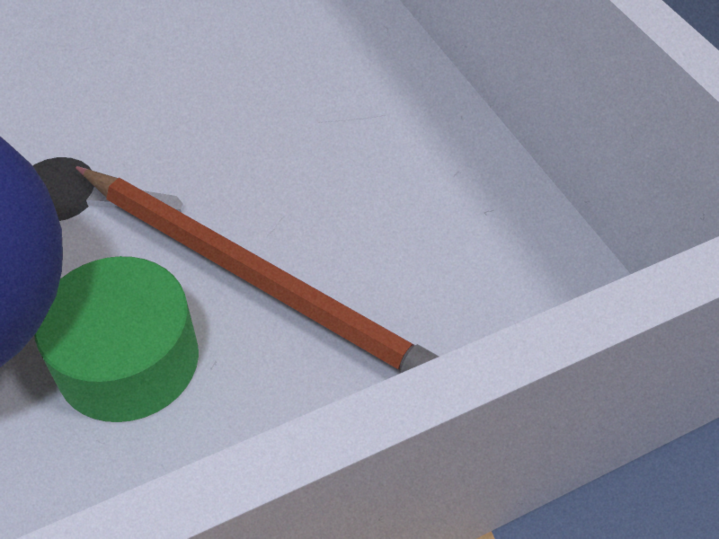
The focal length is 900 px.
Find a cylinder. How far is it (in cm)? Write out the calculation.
Pixel: (119, 339)
Opposite edges: (83, 265), (156, 411)
Span in pixels = √((156 - 83)² + (411 - 265)²) = 163 px
True span ≈ 4.4 cm
Depth = focal length × true span / span in pixels = 900 × 4.4 / 163 = 24.3 cm
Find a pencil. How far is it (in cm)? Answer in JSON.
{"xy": [261, 273], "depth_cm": 25.4}
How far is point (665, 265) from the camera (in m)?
0.18
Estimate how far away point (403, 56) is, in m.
0.33
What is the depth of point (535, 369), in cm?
16.5
